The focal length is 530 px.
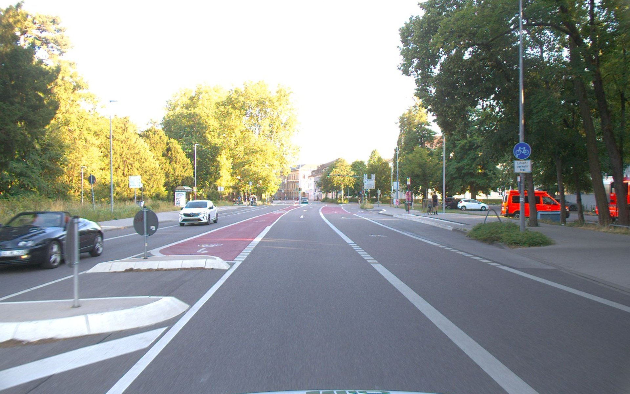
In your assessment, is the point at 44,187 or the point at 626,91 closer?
the point at 626,91

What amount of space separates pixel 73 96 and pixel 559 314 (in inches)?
2575

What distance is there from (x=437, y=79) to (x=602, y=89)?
10.9 meters

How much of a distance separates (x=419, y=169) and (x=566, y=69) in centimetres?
3139

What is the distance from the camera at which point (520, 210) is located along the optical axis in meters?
40.0

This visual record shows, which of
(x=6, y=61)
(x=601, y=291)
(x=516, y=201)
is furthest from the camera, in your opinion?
(x=516, y=201)

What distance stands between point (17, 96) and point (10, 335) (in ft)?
50.9

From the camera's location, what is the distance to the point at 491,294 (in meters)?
8.81

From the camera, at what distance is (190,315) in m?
6.90

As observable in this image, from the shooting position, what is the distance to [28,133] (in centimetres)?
1974

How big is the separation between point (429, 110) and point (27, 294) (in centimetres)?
2213

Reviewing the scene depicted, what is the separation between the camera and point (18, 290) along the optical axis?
9.49 meters

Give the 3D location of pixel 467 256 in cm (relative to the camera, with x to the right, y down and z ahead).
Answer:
(411, 166, 1481)

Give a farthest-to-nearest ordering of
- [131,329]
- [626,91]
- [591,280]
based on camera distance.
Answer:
[626,91], [591,280], [131,329]

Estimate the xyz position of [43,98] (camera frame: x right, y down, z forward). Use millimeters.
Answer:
(-10554, -3480, 20179)

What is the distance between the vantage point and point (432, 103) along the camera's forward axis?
25.4m

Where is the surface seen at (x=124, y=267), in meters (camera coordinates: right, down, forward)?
(-4.21, 1.51, 11.38)

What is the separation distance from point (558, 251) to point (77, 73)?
59.4 m

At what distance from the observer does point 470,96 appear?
24942mm

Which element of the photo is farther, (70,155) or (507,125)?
(70,155)

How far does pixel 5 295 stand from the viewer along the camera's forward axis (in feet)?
29.1

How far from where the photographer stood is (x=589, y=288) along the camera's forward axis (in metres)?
9.59

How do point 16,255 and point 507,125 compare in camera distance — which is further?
point 507,125
